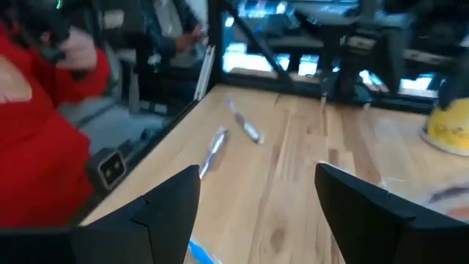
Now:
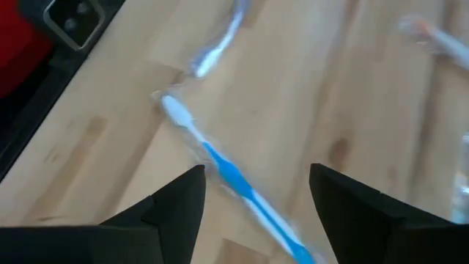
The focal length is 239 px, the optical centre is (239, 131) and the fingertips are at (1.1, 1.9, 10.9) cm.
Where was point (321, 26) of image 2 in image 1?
[259, 165]
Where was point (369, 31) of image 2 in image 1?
[288, 166]
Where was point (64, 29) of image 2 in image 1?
[105, 176]
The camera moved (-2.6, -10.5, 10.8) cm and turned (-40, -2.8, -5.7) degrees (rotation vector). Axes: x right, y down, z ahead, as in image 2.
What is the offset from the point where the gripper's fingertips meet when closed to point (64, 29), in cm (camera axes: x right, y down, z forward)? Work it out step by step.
Same point in image 1: (105, 176)
Lens distortion: small
Without the rotation = (105, 176) rotated by (40, 2.8, 5.7) degrees = (107, -18)
Parallax in y = -18 - 29 = -47 px
Pixels from centre = -18 - 131 = -149 px
Depth = (focal length * move down - pixels from centre * move ahead) / parallax = (239 * (-10.5) - (-149) * 10.8) / (-47) = (-2509.5 - (-1609.2)) / (-47) = -900.3 / (-47) = 19.2 cm
Right of the camera: about -14.3 cm
Down from the camera: about -8.3 cm
Offset = (right, down, depth) - fingertips = (-14.3, -8.3, 19.2) - (1.1, 1.9, 10.9) = (-15.4, -10.2, 8.3) cm
Is that point where the fingertips would close? no
